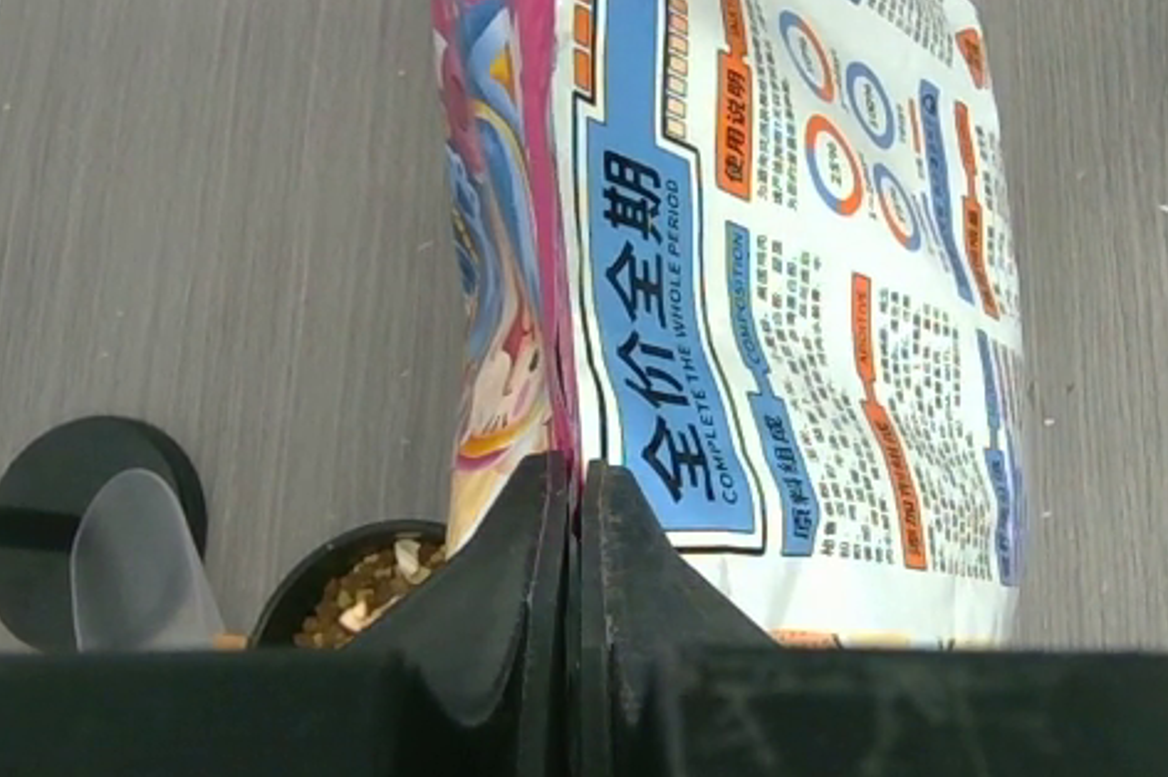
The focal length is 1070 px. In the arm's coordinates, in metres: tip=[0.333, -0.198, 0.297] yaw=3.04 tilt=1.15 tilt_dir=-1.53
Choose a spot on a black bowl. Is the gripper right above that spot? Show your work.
Black bowl: at (337, 555)
Going straight down, the gripper lands at: (786, 579)
Error right in the image ≈ -0.164 m
Error up in the image ≈ 0.008 m
Image right, in the arm's axes = (cos(yaw), sin(yaw)) = (cos(3.04), sin(3.04)) = (-0.995, 0.101)
Image up, in the arm's axes = (-sin(yaw), cos(yaw)) = (-0.101, -0.995)
Move = error right × image right + error up × image up = -0.164 × (-0.995, 0.101) + 0.008 × (-0.101, -0.995) = (0.162, -0.025) m
Target = tip + move = (0.333, -0.198) + (0.162, -0.025) = (0.495, -0.223) m
Distance to move = √(0.162² + (-0.025)²) = 0.164 m
Lined up (within 0.02 m)? 0.164 ≥ 0.02, so no
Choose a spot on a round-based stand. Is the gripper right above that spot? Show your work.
Round-based stand: at (97, 449)
Going straight down, the gripper lands at: (786, 579)
Error right in the image ≈ -0.305 m
Error up in the image ≈ 0.059 m
Image right, in the arm's axes = (cos(yaw), sin(yaw)) = (cos(3.04), sin(3.04)) = (-0.995, 0.101)
Image up, in the arm's axes = (-sin(yaw), cos(yaw)) = (-0.101, -0.995)
Move = error right × image right + error up × image up = -0.305 × (-0.995, 0.101) + 0.059 × (-0.101, -0.995) = (0.298, -0.090) m
Target = tip + move = (0.333, -0.198) + (0.298, -0.090) = (0.631, -0.288) m
Distance to move = √(0.298² + (-0.090)²) = 0.311 m
Lined up (within 0.02 m)? 0.311 ≥ 0.02, so no
